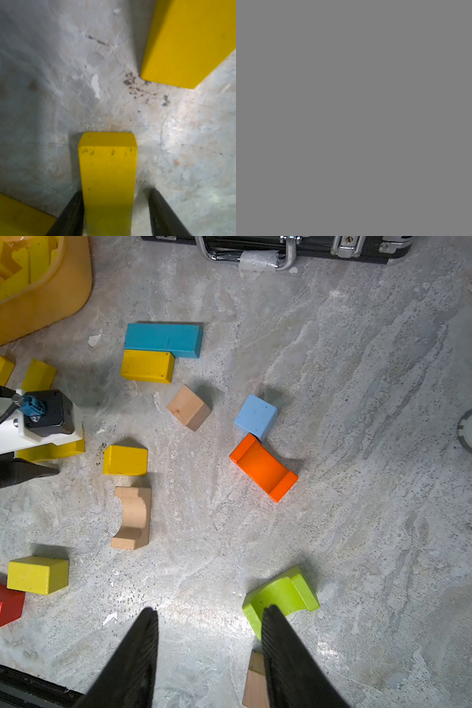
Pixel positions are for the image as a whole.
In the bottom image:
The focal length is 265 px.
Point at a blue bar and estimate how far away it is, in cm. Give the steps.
Position in the image: (163, 338)
Opposite edges: (125, 337), (201, 341)
Apparent size = √((201 - 125)² + (341 - 337)²) = 76 px
True size ≈ 9.1 cm
Distance from the camera = focal length · true size / apparent size = 265 · 9.1 / 76 = 31.7 cm
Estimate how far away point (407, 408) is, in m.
0.247
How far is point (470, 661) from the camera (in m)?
0.221
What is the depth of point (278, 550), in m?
0.263
